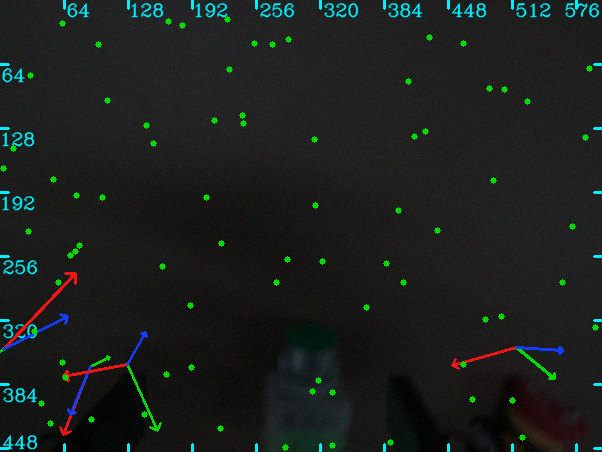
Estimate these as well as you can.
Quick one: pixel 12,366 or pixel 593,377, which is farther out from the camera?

pixel 593,377

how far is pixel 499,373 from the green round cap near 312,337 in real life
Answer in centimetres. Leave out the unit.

11.5

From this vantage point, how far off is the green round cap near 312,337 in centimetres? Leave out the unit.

19.4

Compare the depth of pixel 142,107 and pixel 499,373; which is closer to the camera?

pixel 142,107

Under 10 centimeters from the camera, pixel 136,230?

No

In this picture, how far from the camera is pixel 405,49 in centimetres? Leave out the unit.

17.8

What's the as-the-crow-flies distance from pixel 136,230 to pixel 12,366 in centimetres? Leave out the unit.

8.8

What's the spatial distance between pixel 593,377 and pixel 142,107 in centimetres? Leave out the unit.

28.4

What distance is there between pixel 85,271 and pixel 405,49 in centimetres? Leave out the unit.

17.2

